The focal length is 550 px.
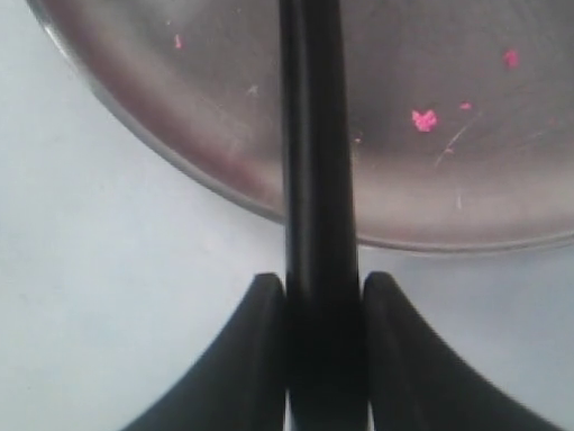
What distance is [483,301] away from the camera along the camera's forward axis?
16.9cm

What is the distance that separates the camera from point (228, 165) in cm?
16.4

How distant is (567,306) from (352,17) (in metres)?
0.108

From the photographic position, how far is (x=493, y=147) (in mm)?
158

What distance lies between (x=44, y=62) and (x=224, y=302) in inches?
3.64

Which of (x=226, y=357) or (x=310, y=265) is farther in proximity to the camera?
(x=310, y=265)

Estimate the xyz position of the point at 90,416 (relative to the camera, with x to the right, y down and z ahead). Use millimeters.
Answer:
(-65, 66, 190)

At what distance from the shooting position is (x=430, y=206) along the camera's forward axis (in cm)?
15.9

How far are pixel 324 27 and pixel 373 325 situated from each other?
0.073 meters

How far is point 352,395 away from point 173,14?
5.03 inches

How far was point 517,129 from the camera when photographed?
0.157m

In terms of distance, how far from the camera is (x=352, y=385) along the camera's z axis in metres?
0.079

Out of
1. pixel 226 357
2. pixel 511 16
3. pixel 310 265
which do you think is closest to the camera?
pixel 226 357

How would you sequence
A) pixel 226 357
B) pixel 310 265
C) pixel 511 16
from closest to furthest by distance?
pixel 226 357
pixel 310 265
pixel 511 16

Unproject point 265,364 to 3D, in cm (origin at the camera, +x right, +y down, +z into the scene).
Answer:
(-0.3, 2.3, 8.7)

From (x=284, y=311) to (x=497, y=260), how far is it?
90 mm

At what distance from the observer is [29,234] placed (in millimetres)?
183

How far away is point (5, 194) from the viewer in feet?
0.597

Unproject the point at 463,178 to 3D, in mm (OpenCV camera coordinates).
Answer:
(51, -11, 159)

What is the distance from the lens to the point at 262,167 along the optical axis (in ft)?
0.540

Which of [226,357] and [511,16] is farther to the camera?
[511,16]

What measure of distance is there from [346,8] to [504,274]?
0.303 ft

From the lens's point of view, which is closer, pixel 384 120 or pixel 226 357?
pixel 226 357
